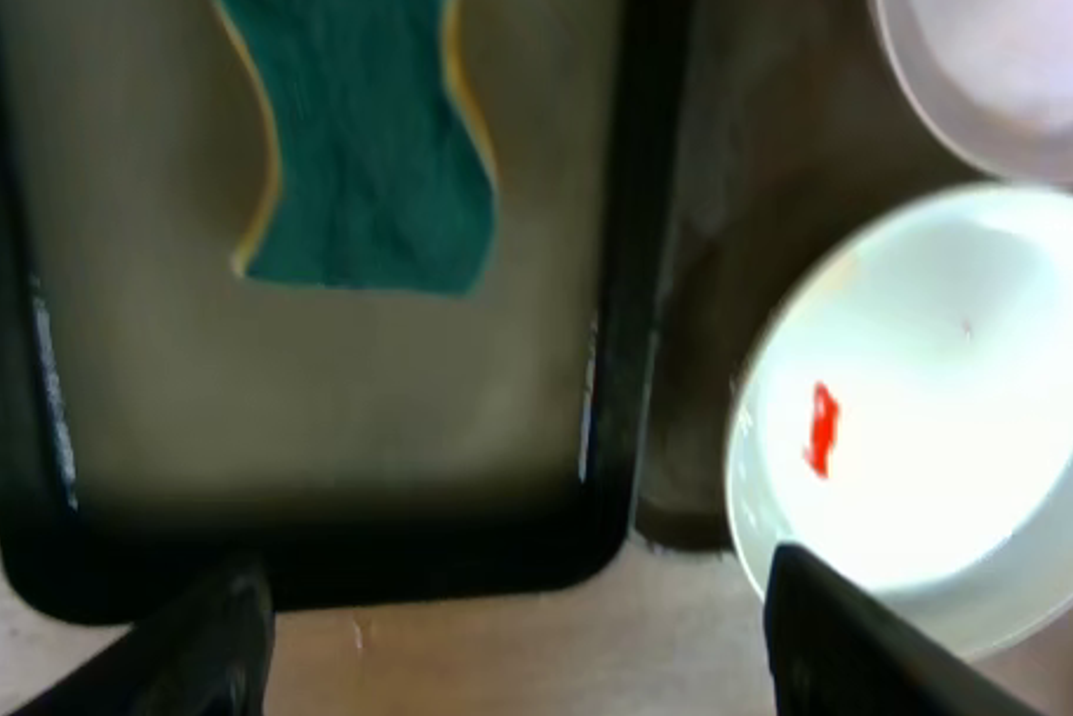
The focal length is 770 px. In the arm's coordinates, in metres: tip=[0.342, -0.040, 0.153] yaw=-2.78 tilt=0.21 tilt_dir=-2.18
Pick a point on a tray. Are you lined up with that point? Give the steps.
Tray: at (95, 564)
Going straight down, the gripper lands at: (443, 286)
Offset right in the image ~ -0.115 m
Offset up in the image ~ -0.097 m
Image right, in the arm's axes = (cos(yaw), sin(yaw)) = (cos(-2.78), sin(-2.78)) = (-0.935, -0.354)
Image up, in the arm's axes = (-sin(yaw), cos(yaw)) = (0.354, -0.935)
Move = offset right * image right + offset up * image up = -0.115 * (-0.935, -0.354) + (-0.097) * (0.354, -0.935) = (0.073, 0.131) m
Goal = tip + move = (0.342, -0.040) + (0.073, 0.131) = (0.415, 0.091) m
Distance to move = sqrt(0.073**2 + 0.131**2) = 0.150 m
Lined up (within 0.02 m)? 0.150 >= 0.02, so no
